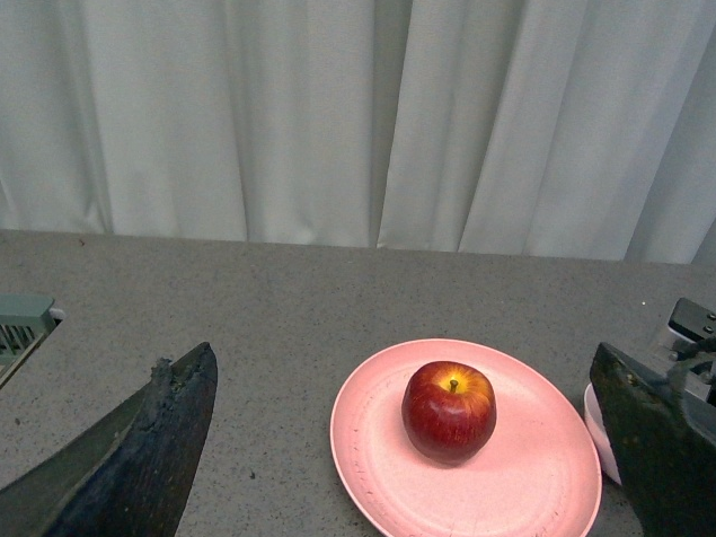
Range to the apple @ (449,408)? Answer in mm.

348 mm

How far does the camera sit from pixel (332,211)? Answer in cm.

67.5 cm

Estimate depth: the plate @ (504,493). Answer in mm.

366 mm

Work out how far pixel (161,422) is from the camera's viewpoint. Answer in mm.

74 mm

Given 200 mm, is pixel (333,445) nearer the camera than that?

No

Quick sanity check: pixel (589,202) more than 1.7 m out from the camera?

No

